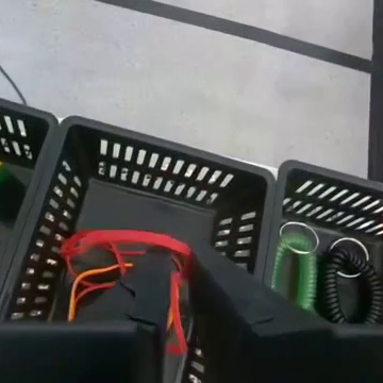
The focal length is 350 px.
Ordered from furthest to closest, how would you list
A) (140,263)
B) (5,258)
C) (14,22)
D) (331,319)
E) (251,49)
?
1. (251,49)
2. (14,22)
3. (331,319)
4. (5,258)
5. (140,263)

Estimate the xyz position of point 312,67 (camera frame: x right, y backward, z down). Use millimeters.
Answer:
(502, -1518, -522)

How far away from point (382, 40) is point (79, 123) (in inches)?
73.22

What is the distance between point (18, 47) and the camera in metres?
1.257

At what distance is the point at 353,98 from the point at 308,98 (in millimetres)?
206

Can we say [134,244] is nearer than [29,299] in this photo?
No

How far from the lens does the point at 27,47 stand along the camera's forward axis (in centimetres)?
126.6

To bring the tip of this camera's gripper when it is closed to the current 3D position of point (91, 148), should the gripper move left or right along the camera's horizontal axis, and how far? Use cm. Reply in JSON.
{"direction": "left", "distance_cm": 5.1}

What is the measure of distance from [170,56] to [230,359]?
56.49 inches

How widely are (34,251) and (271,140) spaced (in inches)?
50.97

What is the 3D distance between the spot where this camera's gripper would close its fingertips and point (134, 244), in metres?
0.098

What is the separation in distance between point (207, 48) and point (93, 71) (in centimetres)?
47.8

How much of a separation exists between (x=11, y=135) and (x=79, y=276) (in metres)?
0.087

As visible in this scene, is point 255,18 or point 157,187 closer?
point 157,187

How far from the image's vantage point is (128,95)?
129.4cm

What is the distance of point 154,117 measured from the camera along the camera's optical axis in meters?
1.291

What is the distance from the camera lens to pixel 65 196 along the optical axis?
0.177m

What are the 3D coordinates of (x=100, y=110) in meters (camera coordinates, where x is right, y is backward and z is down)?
(-0.339, -1.253, -0.303)

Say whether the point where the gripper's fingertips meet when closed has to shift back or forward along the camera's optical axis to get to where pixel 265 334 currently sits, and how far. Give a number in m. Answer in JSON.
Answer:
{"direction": "back", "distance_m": 0.053}

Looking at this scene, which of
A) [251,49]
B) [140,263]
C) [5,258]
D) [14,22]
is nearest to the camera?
[140,263]

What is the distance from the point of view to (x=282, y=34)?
1.542 meters

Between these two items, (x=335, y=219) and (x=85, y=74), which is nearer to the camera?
(x=335, y=219)

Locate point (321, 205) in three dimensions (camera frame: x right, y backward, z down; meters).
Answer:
(0.077, -0.216, 0.009)

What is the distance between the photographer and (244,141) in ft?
4.410

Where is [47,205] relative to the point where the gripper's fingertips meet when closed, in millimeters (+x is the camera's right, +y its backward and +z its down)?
(-66, -47, -13)

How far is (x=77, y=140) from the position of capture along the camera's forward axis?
171 millimetres

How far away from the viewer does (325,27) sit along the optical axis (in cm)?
160.7
